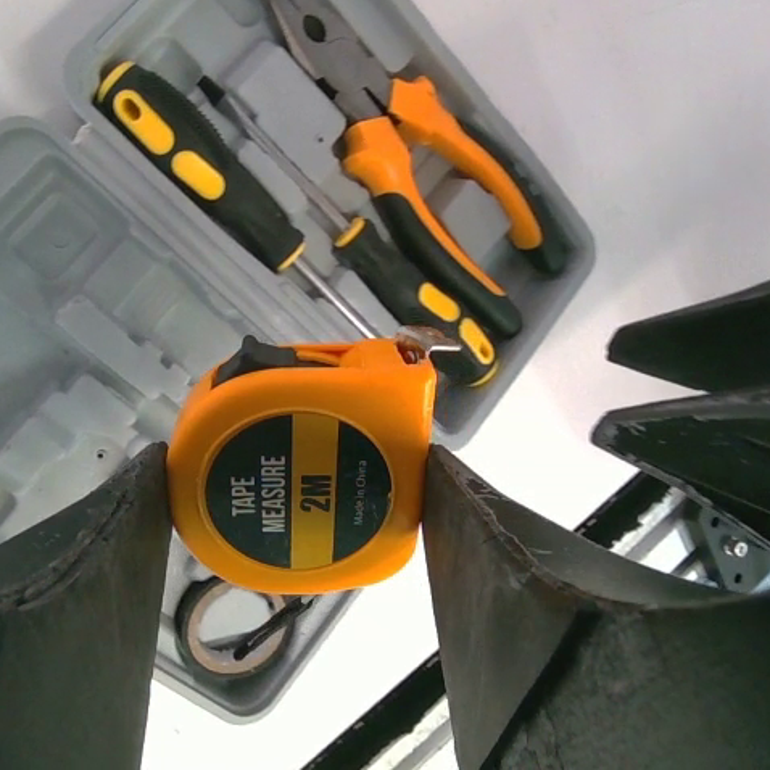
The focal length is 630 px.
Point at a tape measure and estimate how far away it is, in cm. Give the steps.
Location: (297, 456)
Edges: (271, 592), (325, 345)
Size in the image = √((325 − 271)² + (592 − 345)²) = 253 px
True size ≈ 5.7 cm
Depth = focal length × true size / size in the image = 630 × 5.7 / 253 = 14.2 cm
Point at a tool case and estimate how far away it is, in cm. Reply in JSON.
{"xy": [21, 335], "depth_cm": 21.2}
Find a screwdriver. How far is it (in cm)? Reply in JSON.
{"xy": [136, 100], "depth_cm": 20.0}
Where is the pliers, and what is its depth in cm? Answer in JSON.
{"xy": [393, 113], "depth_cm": 23.7}
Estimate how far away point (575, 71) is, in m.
0.293
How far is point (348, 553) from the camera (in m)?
0.139
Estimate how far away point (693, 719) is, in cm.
4.8
